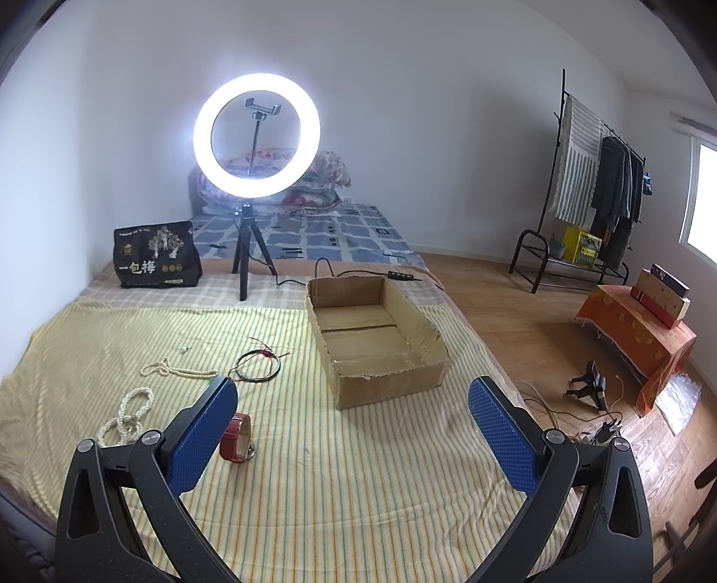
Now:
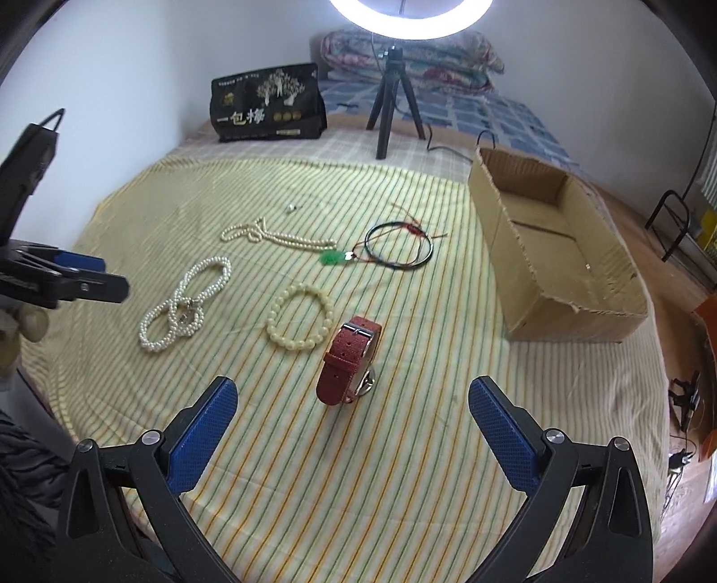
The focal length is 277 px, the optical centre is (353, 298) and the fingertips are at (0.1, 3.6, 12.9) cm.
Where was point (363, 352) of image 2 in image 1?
[238, 428]
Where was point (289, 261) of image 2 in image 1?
[189, 387]
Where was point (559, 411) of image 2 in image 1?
[389, 444]
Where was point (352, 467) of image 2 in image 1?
[254, 499]
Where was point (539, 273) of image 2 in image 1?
[357, 362]
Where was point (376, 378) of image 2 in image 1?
[256, 448]
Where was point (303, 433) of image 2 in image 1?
[220, 485]
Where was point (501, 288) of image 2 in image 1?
[328, 378]
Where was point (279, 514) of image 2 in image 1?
[219, 536]
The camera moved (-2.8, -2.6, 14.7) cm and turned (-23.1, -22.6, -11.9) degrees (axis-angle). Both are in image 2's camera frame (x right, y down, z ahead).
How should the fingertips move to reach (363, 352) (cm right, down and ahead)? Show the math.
In image 1: (238, 428)
Lens distortion: too large to triangulate
Depth: about 15.6 cm
Right of the camera = (x - centre x) * depth / focal length = (363 - 353) * 15.6 / 277 = 0.6 cm
Down from the camera = (y - centre y) * depth / focal length = (352 - 298) * 15.6 / 277 = 3.0 cm
From the fingertips = (right, down, depth) - fingertips = (0.6, 3.0, 15.6) - (0.1, 3.6, 12.9) = (0.5, -0.6, 2.7) cm
Between the fingers? no
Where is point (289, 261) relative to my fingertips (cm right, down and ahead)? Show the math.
In image 1: (189, 387)
Lens distortion: too large to triangulate
Depth: about 26.3 cm
Right of the camera: about -6.2 cm
Down from the camera: about -3.6 cm
From the fingertips = (right, down, depth) - fingertips = (-6.2, -3.6, 26.3) - (0.1, 3.6, 12.9) = (-6.3, -7.2, 13.4) cm
Between the fingers? no
